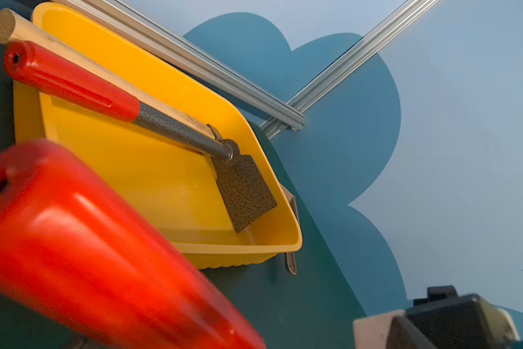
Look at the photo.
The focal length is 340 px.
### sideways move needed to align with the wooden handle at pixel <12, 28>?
left 15.2 centimetres

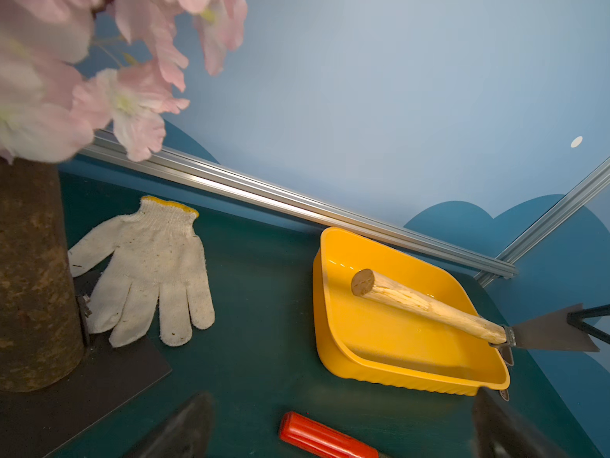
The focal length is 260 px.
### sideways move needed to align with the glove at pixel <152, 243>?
left 24.2 centimetres

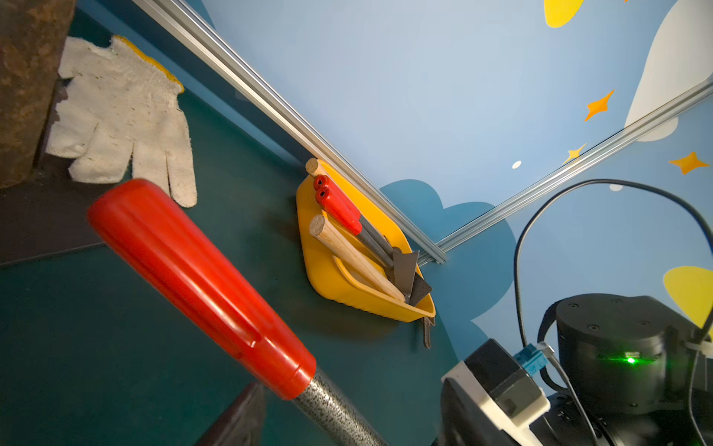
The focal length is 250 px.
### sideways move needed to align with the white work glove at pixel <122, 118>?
left 22.4 centimetres

